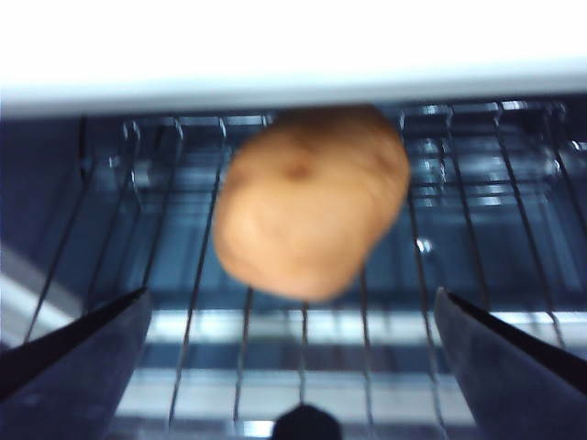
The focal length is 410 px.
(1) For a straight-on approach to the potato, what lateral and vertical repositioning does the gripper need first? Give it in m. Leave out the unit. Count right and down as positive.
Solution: 0.005, -0.035
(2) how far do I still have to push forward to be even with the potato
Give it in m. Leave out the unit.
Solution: 0.007
